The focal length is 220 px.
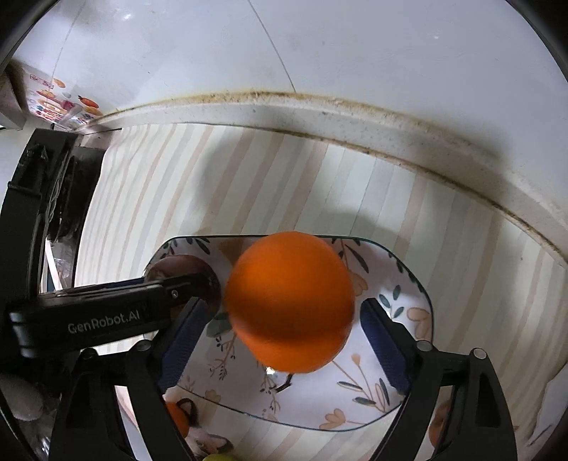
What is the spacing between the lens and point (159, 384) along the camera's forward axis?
57 mm

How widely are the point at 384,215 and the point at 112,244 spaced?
0.383 m

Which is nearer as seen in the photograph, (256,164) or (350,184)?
(350,184)

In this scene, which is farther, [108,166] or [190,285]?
[108,166]

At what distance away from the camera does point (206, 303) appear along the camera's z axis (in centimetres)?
15.9

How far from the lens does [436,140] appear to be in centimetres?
11.6

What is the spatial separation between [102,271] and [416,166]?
46.8 centimetres

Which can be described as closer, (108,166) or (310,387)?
(310,387)

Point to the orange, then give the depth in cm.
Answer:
(289, 301), 9.8 cm

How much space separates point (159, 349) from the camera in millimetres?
68

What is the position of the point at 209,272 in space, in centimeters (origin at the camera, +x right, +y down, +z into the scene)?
(-6.0, 2.6, 17.2)

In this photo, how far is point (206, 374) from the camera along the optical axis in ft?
0.592

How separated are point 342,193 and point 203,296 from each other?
0.138 meters

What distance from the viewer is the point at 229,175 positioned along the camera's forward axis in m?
0.215

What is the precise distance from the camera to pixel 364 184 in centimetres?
17.1

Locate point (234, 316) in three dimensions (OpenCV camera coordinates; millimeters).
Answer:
(-27, 43, 117)

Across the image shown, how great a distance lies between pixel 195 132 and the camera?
0.244 metres

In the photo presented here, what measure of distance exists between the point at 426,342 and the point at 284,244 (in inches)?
3.26
